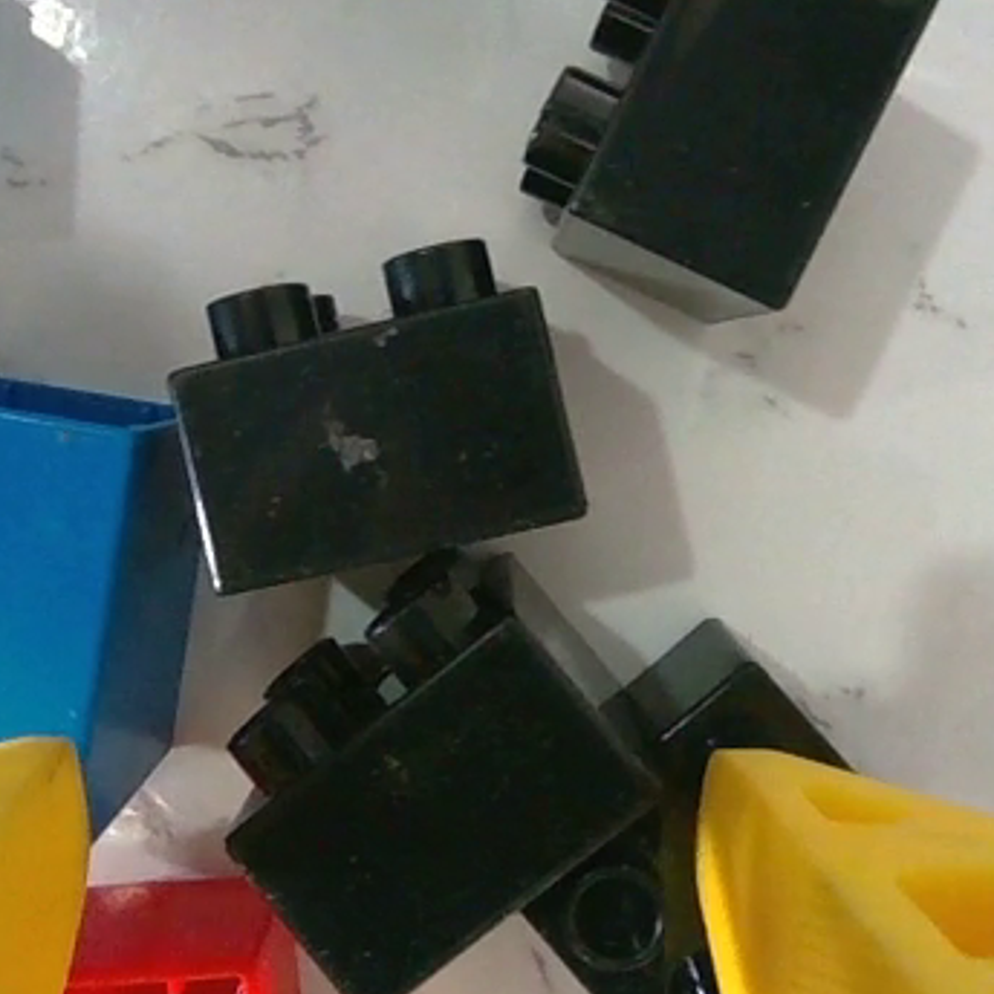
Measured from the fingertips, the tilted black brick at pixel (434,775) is 4 millimeters away.
